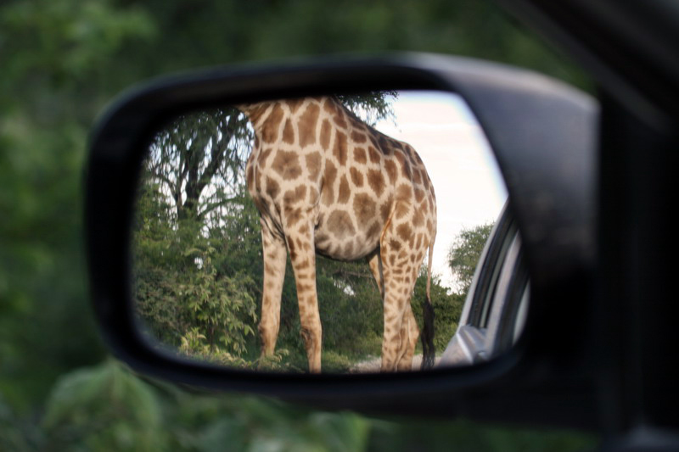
> How long does the black mirror housing measure from end to end? Tell me briefly.
I'd guess 233 mm.
> Checking: how far is the black mirror housing from my camera right now? Tell me briefly.
Around 535 mm.
> How much length does the side mirror have? Tell me briefly.
I make the side mirror about 247 mm.
